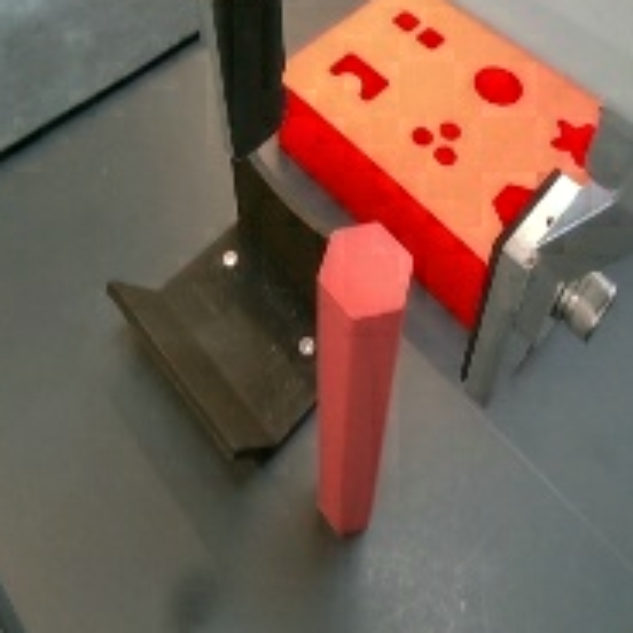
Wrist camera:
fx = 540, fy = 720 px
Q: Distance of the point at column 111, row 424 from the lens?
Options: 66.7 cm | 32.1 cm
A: 32.1 cm
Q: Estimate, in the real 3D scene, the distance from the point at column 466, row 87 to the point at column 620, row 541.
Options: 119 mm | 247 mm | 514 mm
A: 247 mm
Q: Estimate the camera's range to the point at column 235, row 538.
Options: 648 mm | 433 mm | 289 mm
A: 289 mm
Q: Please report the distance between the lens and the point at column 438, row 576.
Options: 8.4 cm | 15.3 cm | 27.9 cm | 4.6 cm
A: 27.9 cm
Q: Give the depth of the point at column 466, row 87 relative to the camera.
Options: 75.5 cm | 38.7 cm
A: 38.7 cm
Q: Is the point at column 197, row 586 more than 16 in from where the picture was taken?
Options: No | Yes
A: No
